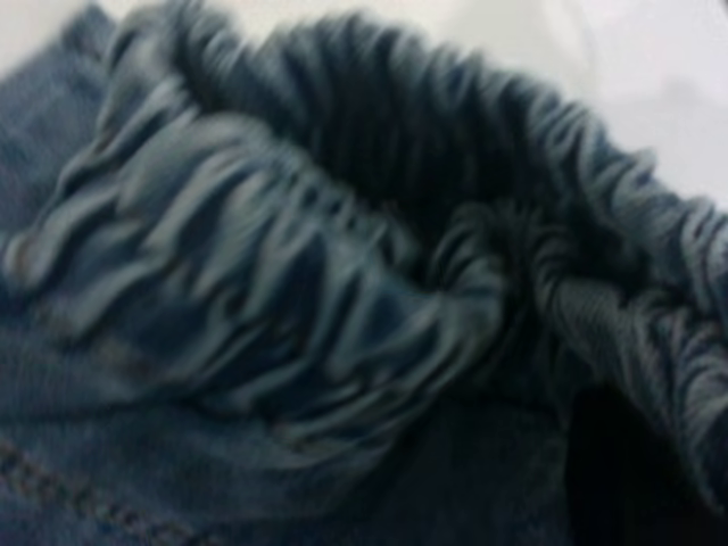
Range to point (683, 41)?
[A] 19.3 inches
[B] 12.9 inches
B
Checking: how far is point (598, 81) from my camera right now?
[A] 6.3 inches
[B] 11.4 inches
B
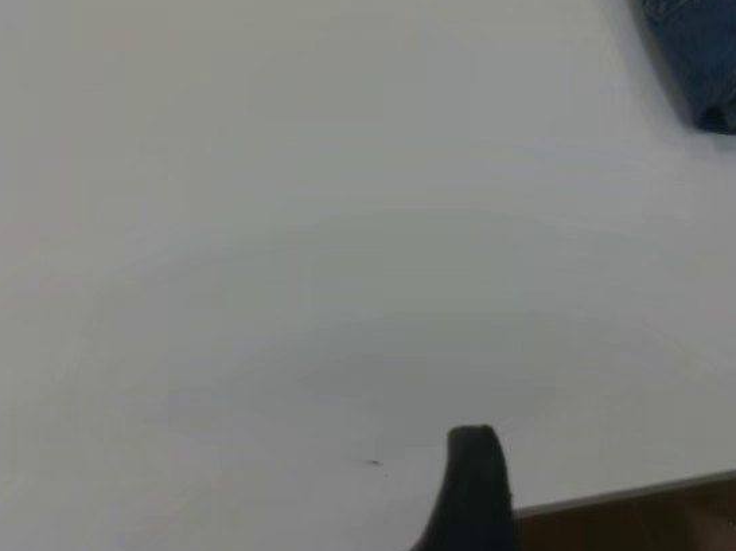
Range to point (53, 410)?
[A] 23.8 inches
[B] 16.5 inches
B
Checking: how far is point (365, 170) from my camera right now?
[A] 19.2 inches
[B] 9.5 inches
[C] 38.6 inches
A
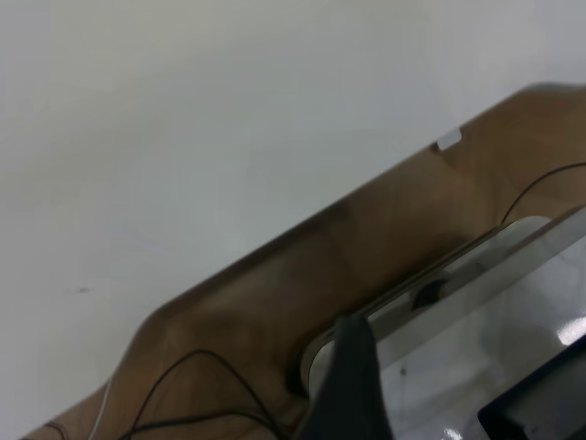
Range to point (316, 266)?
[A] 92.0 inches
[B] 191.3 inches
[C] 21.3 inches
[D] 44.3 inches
D
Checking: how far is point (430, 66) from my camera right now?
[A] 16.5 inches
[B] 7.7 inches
A
